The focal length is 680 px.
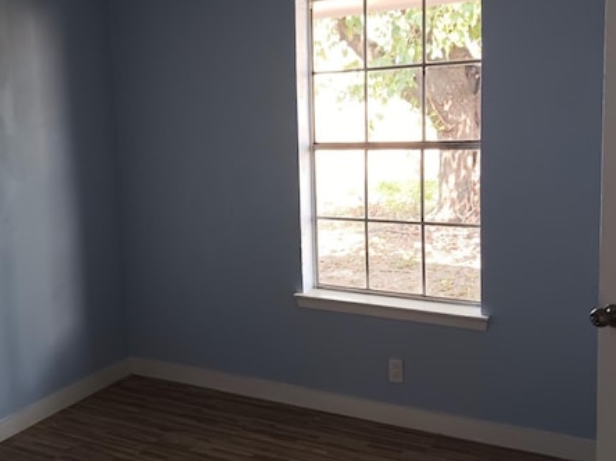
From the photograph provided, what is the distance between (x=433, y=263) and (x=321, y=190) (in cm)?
67

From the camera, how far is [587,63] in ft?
8.89

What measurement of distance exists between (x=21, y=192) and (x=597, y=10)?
267 centimetres

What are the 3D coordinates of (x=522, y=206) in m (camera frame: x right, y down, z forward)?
(0.90, -0.10, 2.92)

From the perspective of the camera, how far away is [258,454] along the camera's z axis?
308 centimetres

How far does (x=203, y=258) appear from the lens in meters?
3.70

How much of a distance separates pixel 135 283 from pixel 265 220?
3.22 ft

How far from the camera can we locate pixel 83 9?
354 centimetres

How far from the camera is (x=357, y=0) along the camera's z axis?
10.5ft

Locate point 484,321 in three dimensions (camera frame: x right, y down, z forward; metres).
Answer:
(0.77, 0.39, 3.05)

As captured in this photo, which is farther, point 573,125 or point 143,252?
point 143,252

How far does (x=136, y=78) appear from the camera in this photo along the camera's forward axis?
3695mm

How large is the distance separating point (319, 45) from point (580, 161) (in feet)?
4.43

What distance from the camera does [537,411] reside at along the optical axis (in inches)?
120

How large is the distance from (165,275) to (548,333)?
6.64ft

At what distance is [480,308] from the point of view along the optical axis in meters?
3.11

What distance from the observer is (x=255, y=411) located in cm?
352

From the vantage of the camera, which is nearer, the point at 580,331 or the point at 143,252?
the point at 580,331

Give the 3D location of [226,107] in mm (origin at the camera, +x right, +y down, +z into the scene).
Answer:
(-421, -637, 3476)

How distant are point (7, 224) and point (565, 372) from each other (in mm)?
2603

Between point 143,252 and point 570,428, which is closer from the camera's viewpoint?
point 570,428
